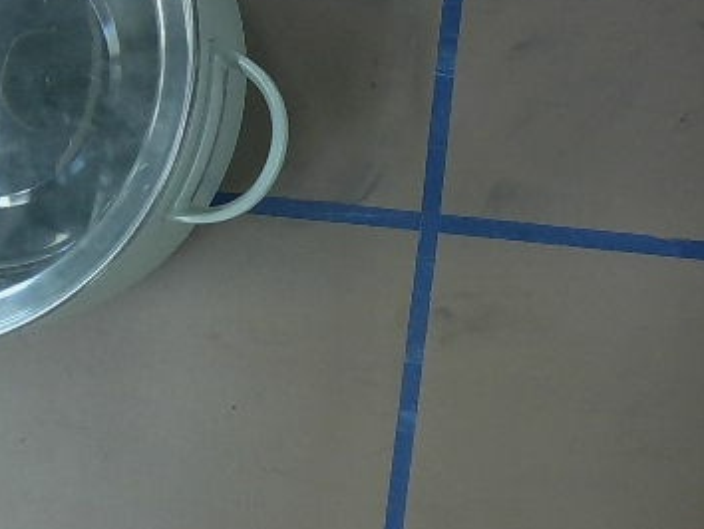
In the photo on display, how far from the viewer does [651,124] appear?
1.542ft

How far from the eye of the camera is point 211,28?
351 mm

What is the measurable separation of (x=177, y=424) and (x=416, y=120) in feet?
0.673

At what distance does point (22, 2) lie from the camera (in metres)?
0.367

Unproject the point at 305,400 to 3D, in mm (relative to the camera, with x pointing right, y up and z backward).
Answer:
(-25, -72, -492)

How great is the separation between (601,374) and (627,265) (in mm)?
59

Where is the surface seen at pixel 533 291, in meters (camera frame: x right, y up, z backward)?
(0.095, -0.014, -0.482)

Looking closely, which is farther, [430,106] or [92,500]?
[92,500]

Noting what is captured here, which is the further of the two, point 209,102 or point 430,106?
point 430,106

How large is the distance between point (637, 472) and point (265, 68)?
0.288m

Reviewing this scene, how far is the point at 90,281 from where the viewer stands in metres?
0.354

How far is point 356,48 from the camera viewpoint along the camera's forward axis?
468mm

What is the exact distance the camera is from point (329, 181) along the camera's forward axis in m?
0.477

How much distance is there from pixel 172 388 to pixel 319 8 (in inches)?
8.44

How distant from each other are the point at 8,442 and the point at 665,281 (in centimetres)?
35.9

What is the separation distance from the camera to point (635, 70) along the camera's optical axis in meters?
0.467

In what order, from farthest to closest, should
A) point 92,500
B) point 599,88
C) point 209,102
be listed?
point 92,500 → point 599,88 → point 209,102

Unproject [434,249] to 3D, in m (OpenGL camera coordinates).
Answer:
(0.043, 0.008, -0.480)

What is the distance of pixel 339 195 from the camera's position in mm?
478

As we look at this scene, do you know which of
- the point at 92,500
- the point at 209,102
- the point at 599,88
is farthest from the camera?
the point at 92,500

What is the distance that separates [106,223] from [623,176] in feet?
0.868

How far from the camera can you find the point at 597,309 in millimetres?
482

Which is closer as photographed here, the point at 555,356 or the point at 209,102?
the point at 209,102
